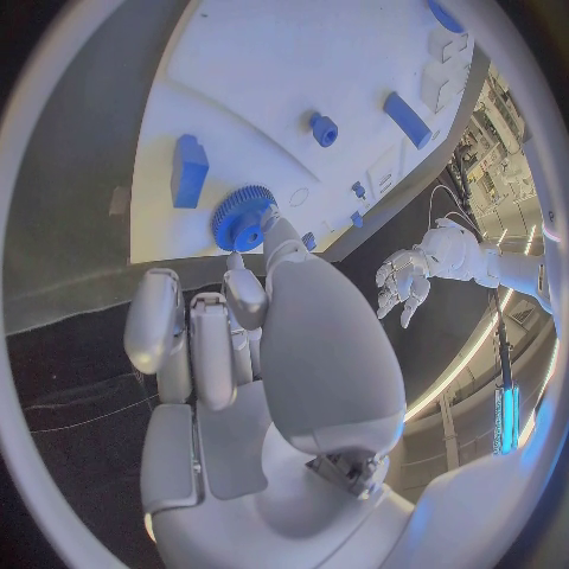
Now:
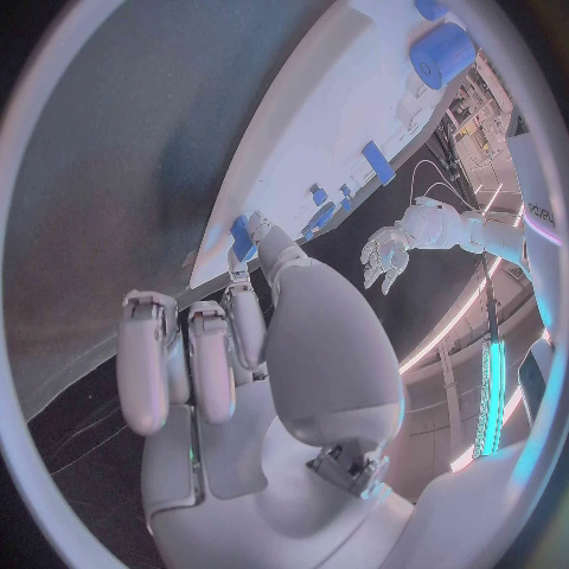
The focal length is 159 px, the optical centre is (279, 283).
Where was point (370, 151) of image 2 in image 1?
[395, 103]
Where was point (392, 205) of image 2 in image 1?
[405, 240]
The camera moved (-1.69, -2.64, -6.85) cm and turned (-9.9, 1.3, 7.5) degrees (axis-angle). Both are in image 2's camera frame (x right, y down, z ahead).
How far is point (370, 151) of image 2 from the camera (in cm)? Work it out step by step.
Match in image 1: (395, 103)
Lens distortion: too large to triangulate
Depth by eye ≈ 11.9 cm
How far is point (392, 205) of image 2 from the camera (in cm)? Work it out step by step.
Match in image 1: (405, 240)
Lens distortion: too large to triangulate
Depth by eye ≈ 63.5 cm
